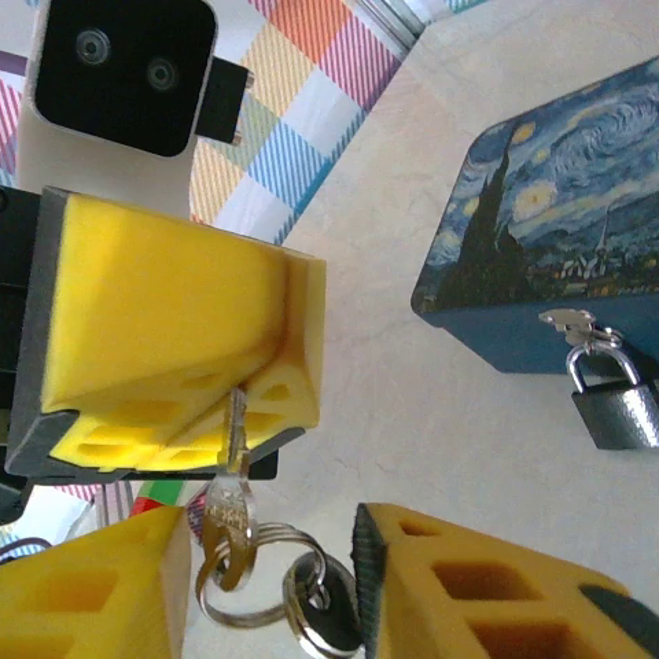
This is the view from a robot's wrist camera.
1. For the key near [232, 481] to have a smaller x coordinate than the padlock near [617, 401], which way must the x-axis increase across the image: left or right?
right
2. Spin the picture half a turn in its own plane. Which side of the padlock near [617, 401] is the key near [232, 481] on then, left or right?
right
3. Would the part of the blue tin near [573, 206] survive a crop that discards the right half of the image?
no
4. Which way should I slide the picture under the crop box to centre the blue tin near [573, 206], left or right?
left
